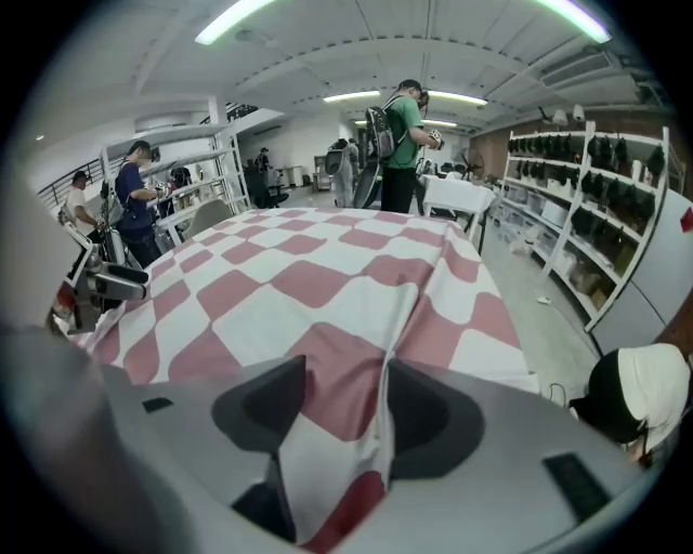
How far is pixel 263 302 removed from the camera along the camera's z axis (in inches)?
6.51

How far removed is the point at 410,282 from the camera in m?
0.145

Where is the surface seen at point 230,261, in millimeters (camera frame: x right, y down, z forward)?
(-202, -30, 240)

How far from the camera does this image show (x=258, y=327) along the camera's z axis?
0.142 m

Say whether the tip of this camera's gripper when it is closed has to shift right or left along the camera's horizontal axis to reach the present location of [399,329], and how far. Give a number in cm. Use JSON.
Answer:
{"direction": "right", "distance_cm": 4.4}

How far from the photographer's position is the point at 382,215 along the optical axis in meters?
0.386

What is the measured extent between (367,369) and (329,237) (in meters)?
0.237

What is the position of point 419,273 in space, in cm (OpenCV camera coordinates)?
(7.0, -0.6, 15.4)

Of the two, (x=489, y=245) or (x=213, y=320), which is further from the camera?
(x=489, y=245)

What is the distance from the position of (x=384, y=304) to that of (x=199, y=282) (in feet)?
0.877

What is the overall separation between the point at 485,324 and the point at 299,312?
17.3 centimetres

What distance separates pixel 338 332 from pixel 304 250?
174mm

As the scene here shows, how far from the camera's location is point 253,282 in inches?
6.91

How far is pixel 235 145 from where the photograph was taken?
1912 mm

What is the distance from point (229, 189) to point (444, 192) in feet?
11.704

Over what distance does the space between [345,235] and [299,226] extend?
121 mm

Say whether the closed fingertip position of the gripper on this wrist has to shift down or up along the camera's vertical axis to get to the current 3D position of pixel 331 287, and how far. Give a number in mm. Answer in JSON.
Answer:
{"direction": "up", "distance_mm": 43}

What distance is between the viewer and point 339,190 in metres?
2.764

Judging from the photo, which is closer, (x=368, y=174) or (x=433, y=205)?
(x=368, y=174)

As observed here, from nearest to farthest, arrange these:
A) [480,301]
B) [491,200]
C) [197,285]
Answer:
1. [480,301]
2. [197,285]
3. [491,200]

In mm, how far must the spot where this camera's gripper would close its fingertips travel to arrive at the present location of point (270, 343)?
53

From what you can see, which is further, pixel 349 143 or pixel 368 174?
pixel 349 143

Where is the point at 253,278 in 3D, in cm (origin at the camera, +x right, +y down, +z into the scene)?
(-12.5, 0.0, 19.7)

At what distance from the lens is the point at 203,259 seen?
0.256m

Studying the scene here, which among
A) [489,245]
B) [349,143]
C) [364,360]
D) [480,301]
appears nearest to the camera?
[364,360]

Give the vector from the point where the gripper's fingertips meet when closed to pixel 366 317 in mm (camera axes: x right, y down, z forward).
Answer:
(23, -17, 42)

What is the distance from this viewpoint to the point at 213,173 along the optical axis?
134.29 inches
